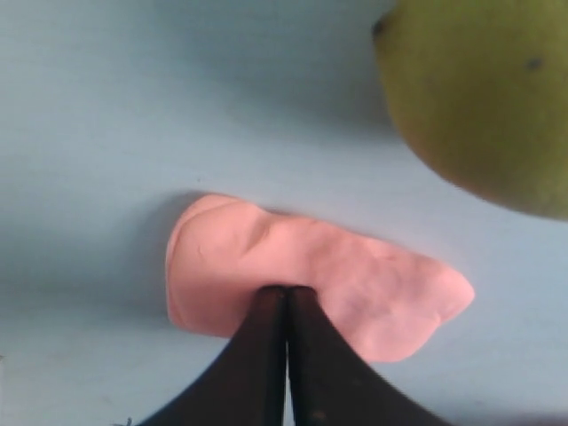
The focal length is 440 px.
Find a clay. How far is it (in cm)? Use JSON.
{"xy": [387, 295], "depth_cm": 11.7}
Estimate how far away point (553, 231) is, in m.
0.117
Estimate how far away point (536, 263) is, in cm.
12.1
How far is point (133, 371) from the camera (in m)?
0.134
